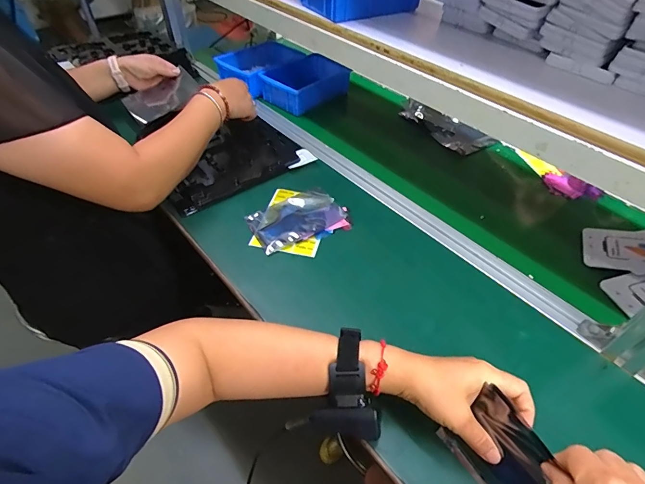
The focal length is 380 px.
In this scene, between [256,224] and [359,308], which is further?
[256,224]

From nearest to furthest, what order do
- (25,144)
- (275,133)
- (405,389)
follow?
(405,389) < (25,144) < (275,133)

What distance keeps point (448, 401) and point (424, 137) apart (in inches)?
24.15

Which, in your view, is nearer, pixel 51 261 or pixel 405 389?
pixel 405 389

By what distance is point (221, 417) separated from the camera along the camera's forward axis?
103.7 cm

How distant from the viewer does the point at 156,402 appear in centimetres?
28.4

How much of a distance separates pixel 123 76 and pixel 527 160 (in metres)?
0.818

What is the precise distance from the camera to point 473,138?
805mm

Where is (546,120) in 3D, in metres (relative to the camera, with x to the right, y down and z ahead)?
(0.253, -0.137, 0.424)

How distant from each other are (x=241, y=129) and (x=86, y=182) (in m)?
0.329

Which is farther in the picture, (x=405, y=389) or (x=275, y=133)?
(x=275, y=133)

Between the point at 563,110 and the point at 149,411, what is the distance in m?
0.699

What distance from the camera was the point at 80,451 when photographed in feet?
0.726

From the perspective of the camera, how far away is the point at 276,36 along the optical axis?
1140 mm

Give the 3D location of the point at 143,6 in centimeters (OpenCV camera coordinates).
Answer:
(-106.8, -140.4, 224.2)

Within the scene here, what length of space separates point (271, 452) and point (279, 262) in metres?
0.719

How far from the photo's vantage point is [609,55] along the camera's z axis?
0.467 metres

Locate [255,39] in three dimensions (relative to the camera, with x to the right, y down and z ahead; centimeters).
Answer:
(-20.4, -61.6, 114.4)

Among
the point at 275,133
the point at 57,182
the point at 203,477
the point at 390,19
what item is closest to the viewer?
the point at 57,182

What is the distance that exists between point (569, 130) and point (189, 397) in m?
0.488

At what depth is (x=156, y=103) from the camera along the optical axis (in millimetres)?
793

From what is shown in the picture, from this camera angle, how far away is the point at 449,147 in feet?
2.615

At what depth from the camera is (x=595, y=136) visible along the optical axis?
1.339ft
